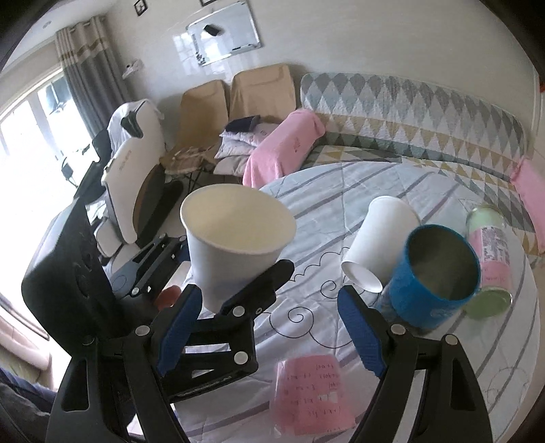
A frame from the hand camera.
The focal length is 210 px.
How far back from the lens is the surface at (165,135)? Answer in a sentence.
Looking through the camera, the surface at (165,135) is about 2011 mm away.
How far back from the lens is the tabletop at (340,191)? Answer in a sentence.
Looking through the camera, the tabletop at (340,191) is about 319 mm away.
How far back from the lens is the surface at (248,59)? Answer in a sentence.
Looking through the camera, the surface at (248,59) is about 1124 mm away.
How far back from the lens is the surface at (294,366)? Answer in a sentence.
Looking through the camera, the surface at (294,366) is about 133 mm away.
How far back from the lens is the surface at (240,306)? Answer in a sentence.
Looking through the camera, the surface at (240,306) is about 113 mm away.
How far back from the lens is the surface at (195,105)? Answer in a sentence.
Looking through the camera, the surface at (195,105) is about 1489 mm away.
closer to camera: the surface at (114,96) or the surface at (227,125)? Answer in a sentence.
Of the surface at (114,96) and the surface at (227,125), the camera is closer to the surface at (227,125).
